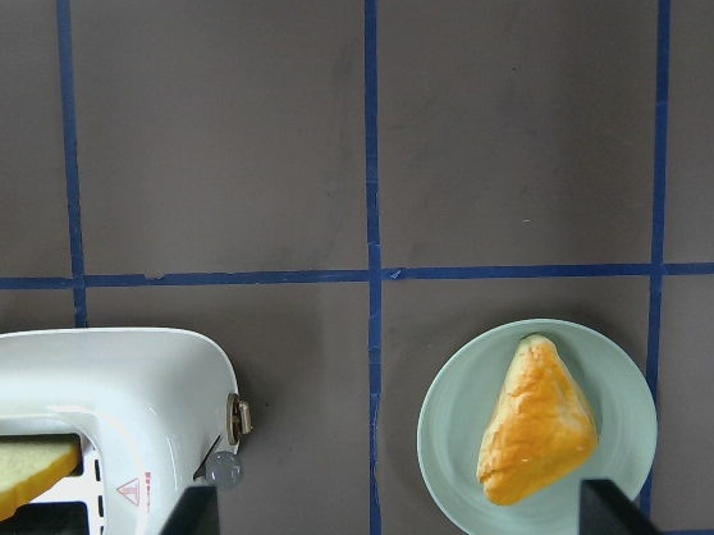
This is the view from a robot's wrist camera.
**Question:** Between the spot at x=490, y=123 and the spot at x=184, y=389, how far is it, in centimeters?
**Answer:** 31.2 centimeters.

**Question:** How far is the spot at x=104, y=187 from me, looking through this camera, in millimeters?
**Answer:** 482 millimeters.

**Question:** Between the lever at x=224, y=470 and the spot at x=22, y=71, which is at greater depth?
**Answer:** The spot at x=22, y=71.

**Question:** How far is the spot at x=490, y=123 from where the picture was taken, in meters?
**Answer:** 0.482 meters.

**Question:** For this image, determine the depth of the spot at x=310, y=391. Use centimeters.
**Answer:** 50.2 centimeters.

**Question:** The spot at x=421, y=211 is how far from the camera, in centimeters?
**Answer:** 48.9 centimeters.

